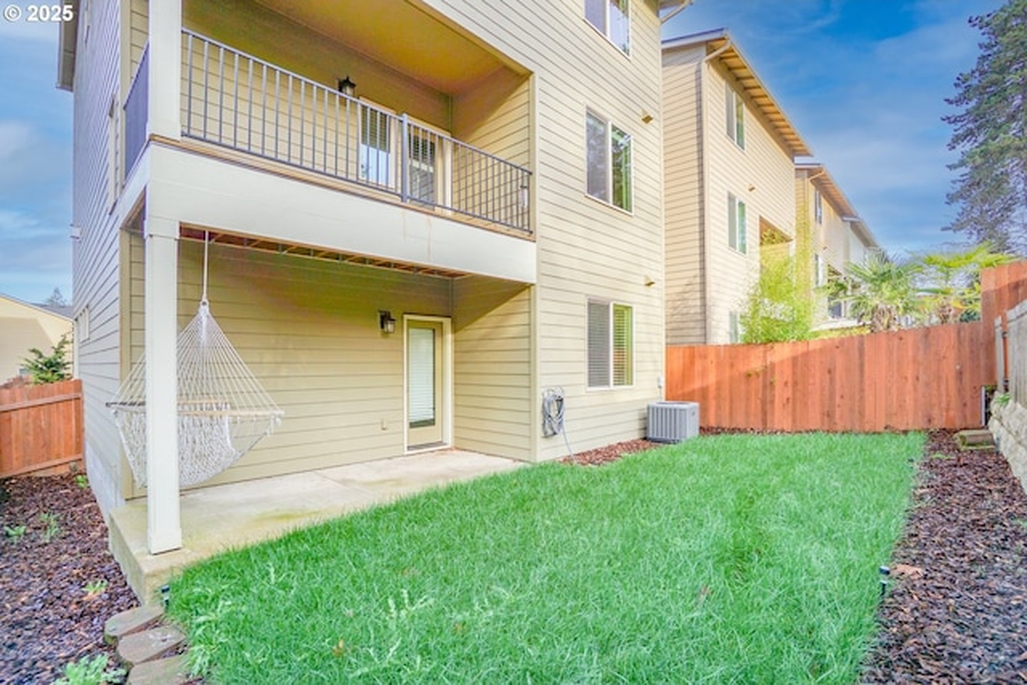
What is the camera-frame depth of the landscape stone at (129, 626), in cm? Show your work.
Opposite edges: (103, 633), (162, 607)
Actual size parallel to the image plane: about 35.9 cm
Size in the image = sqrt((162 - 103)^2 + (633 - 607)^2) = 64 px
Focal length: about 520 px
Distance from the camera = focal length * actual size / size in the image = 520 * 35.9 / 64 = 291.7 cm
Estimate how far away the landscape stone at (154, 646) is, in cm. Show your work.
Opposite edges: (117, 654), (183, 635)
Actual size parallel to the image plane: about 35.6 cm
Size in the image = sqrt((183 - 117)^2 + (654 - 635)^2) = 69 px
Distance from the camera = focal length * actual size / size in the image = 520 * 35.6 / 69 = 268.3 cm
